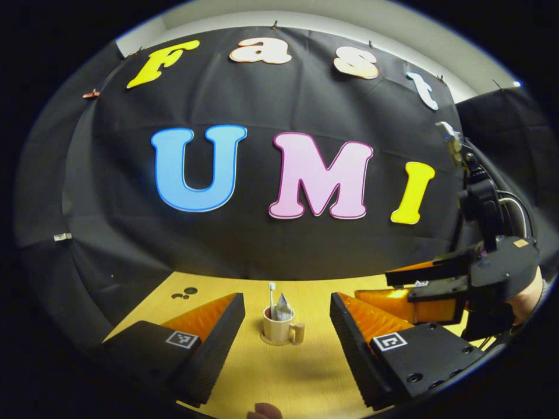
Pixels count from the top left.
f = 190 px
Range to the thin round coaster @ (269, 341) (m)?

0.373m

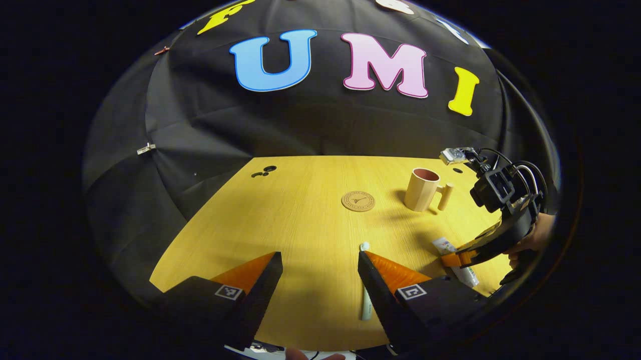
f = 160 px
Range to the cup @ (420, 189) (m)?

0.335m

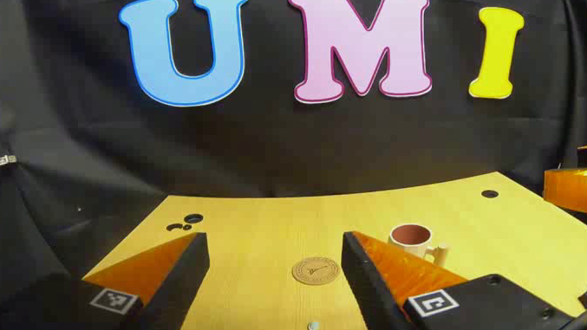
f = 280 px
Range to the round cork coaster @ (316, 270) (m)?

0.524m

